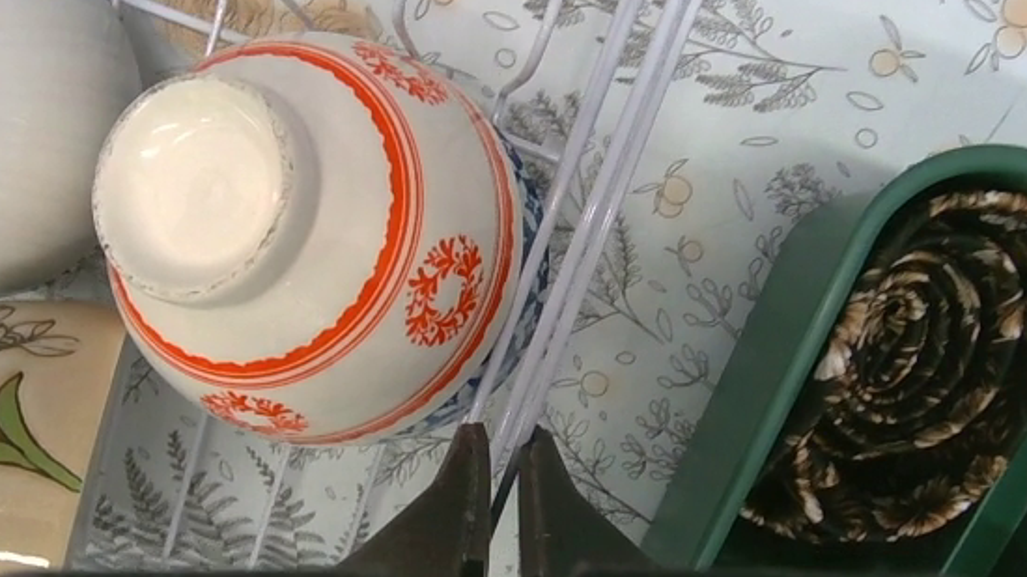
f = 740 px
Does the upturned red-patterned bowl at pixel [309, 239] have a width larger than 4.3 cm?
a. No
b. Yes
b
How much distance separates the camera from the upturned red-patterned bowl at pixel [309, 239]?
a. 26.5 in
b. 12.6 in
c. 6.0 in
c
